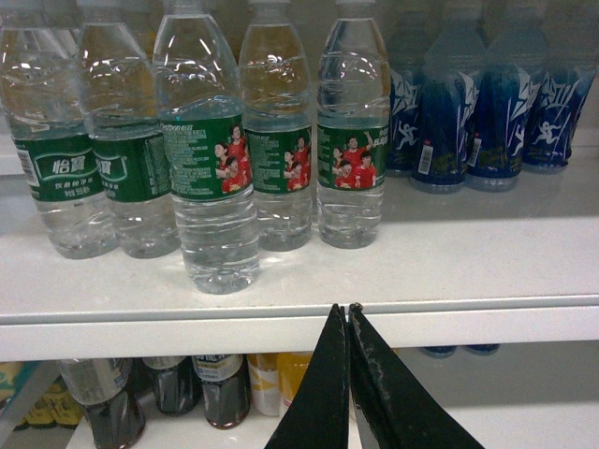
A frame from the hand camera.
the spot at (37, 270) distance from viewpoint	33.8 centimetres.
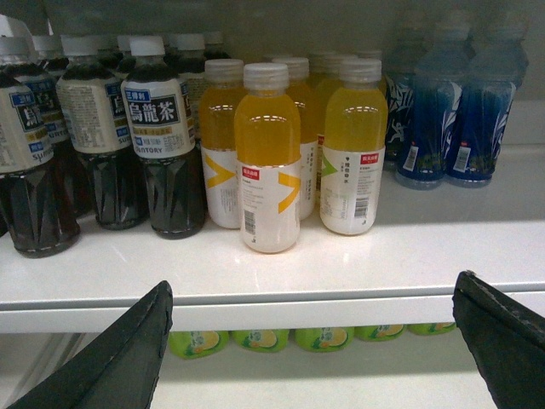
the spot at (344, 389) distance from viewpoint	48.4 centimetres.
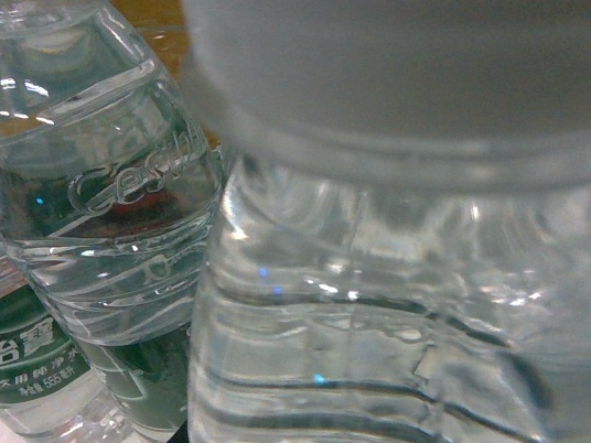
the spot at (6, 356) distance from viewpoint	16.0 centimetres.
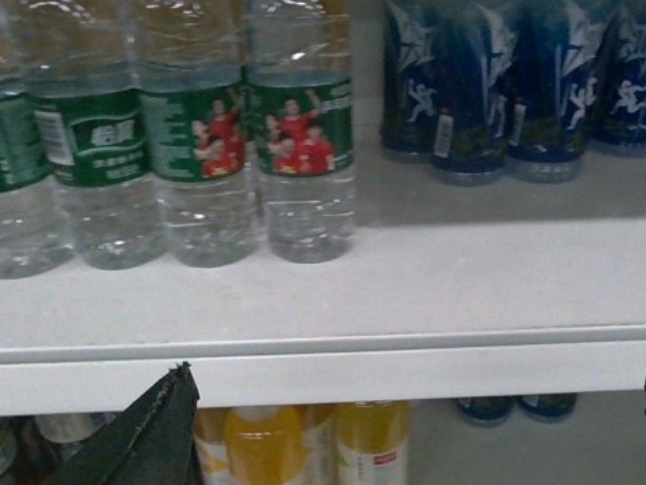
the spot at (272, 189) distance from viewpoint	35.1 centimetres.
